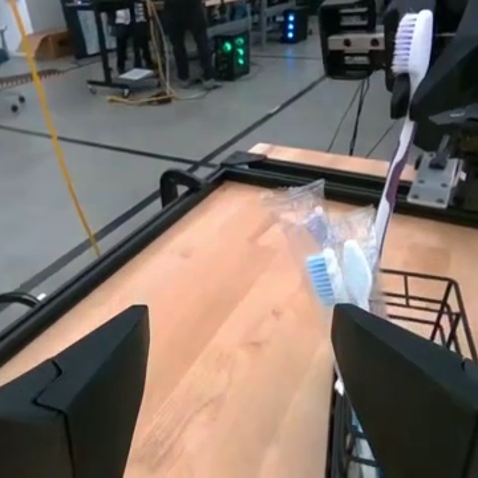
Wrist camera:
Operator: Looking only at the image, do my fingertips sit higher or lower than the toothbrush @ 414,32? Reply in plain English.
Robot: In the image, the fingertips appear lower than the toothbrush @ 414,32.
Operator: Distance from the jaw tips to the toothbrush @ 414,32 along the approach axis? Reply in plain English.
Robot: 6.3 inches.
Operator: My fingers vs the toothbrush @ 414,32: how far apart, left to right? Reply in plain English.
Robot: I'd say 4.2 inches to the right.
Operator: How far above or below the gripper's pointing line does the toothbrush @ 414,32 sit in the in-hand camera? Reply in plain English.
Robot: Should be 3.3 inches up.
